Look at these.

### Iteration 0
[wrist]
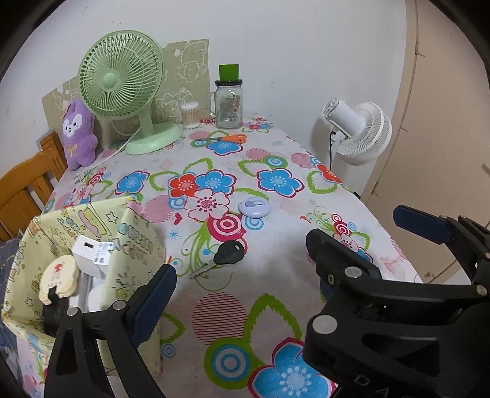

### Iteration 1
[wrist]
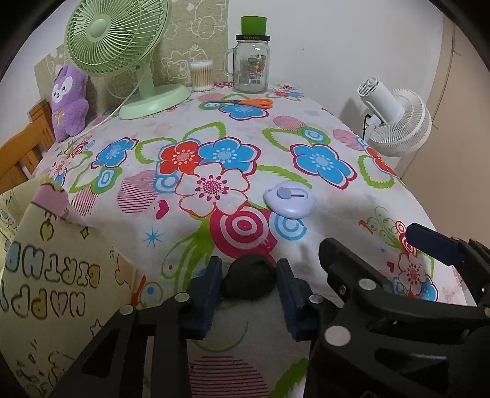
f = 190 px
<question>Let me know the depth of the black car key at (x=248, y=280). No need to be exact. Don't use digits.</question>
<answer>four inches</answer>
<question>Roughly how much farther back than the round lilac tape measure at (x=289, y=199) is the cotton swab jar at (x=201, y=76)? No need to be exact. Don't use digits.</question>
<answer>eight inches</answer>
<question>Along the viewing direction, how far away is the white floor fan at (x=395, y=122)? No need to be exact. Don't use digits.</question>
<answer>seventeen inches</answer>
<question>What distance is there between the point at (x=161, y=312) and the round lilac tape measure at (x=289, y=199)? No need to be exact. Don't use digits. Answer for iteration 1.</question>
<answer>five inches</answer>
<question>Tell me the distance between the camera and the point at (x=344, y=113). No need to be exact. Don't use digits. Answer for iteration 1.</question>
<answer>twenty-four inches</answer>
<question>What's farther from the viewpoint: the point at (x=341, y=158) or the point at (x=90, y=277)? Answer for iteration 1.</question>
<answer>the point at (x=341, y=158)</answer>
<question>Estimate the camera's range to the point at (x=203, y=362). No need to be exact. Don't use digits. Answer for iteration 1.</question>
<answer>three inches</answer>
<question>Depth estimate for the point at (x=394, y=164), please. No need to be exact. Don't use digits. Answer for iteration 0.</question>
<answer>thirty-five inches</answer>
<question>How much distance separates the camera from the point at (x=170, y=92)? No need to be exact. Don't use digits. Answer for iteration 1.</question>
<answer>thirteen inches</answer>
